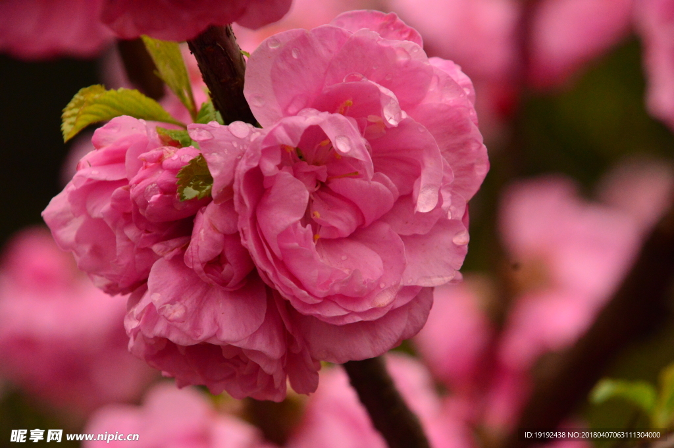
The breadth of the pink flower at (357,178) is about 3.1 cm.
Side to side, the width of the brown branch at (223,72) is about 0.5 cm.
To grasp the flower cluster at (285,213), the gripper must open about 4.6 cm.
